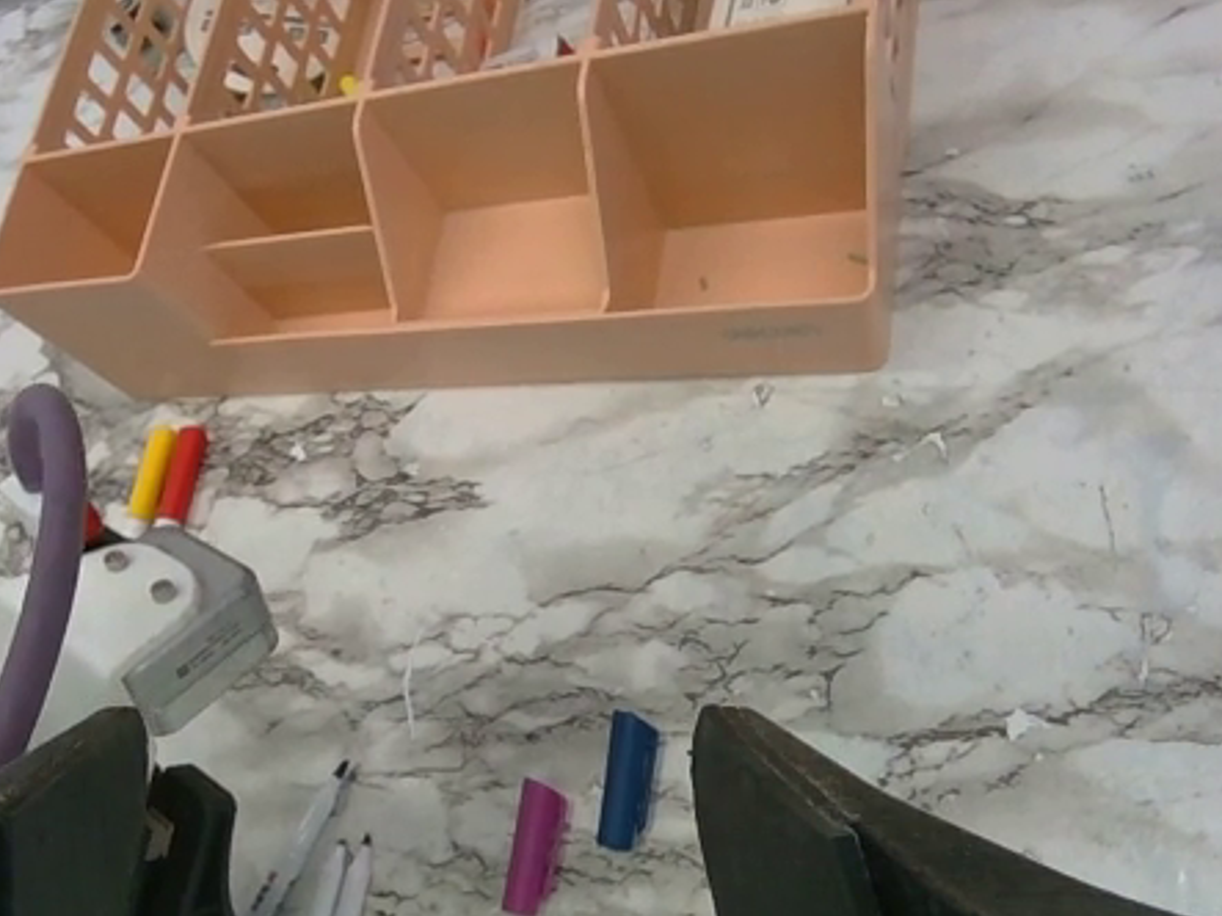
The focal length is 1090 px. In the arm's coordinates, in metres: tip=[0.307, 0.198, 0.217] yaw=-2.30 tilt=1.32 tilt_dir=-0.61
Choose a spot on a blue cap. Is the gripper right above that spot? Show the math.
Blue cap: at (624, 809)
Where the gripper would land: (740, 904)
Error right in the image ≈ -0.029 m
Error up in the image ≈ 0.030 m
Image right, in the arm's axes = (cos(yaw), sin(yaw)) = (cos(-2.30), sin(-2.30)) = (-0.666, -0.746)
Image up, in the arm's axes = (-sin(yaw), cos(yaw)) = (0.746, -0.666)
Move = error right × image right + error up × image up = -0.029 × (-0.666, -0.746) + 0.030 × (0.746, -0.666) = (0.042, 0.002) m
Goal = tip + move = (0.307, 0.198) + (0.042, 0.002) = (0.349, 0.200) m
Length of the move = √(0.042² + 0.002²) = 0.042 m
Lined up (within 0.02 m)? 0.042 ≥ 0.02, so no
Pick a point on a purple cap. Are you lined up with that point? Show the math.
Purple cap: at (539, 831)
Where the gripper would land: (740, 904)
Error right in the image ≈ -0.057 m
Error up in the image ≈ 0.025 m
Image right, in the arm's axes = (cos(yaw), sin(yaw)) = (cos(-2.30), sin(-2.30)) = (-0.666, -0.746)
Image up, in the arm's axes = (-sin(yaw), cos(yaw)) = (0.746, -0.666)
Move = error right × image right + error up × image up = -0.057 × (-0.666, -0.746) + 0.025 × (0.746, -0.666) = (0.057, 0.026) m
Goal = tip + move = (0.307, 0.198) + (0.057, 0.026) = (0.364, 0.224) m
Length of the move = √(0.057² + 0.026²) = 0.063 m
Lined up (within 0.02 m)? 0.063 ≥ 0.02, so no
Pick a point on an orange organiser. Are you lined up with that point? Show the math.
Orange organiser: at (663, 202)
Where the gripper would land: (740, 904)
Error right in the image ≈ 0.007 m (as if seen from straight overhead; perspective puts the point's pixel left of the landing spot)
Error up in the image ≈ 0.235 m
Image right, in the arm's axes = (cos(yaw), sin(yaw)) = (cos(-2.30), sin(-2.30)) = (-0.666, -0.746)
Image up, in the arm's axes = (-sin(yaw), cos(yaw)) = (0.746, -0.666)
Move = error right × image right + error up × image up = 0.007 × (-0.666, -0.746) + 0.235 × (0.746, -0.666) = (0.171, -0.162) m
Goal = tip + move = (0.307, 0.198) + (0.171, -0.162) = (0.478, 0.036) m
Length of the move = √(0.171² + (-0.162)²) = 0.236 m
Lined up (within 0.02 m)? 0.236 ≥ 0.02, so no
